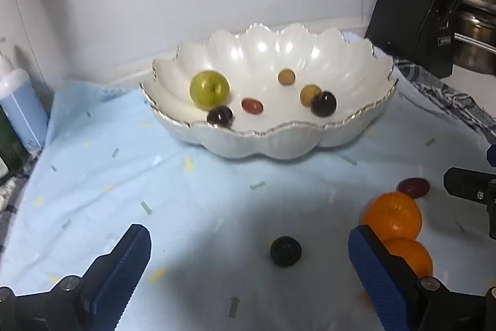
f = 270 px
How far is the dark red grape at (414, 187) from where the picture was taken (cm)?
20.3 cm

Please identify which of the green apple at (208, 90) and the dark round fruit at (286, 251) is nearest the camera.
the dark round fruit

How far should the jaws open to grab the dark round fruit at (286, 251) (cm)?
2.3 cm

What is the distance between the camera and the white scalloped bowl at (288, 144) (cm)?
20.5 cm

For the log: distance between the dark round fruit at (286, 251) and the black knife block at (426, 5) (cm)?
38.8 cm

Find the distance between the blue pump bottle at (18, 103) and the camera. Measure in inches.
10.7 in

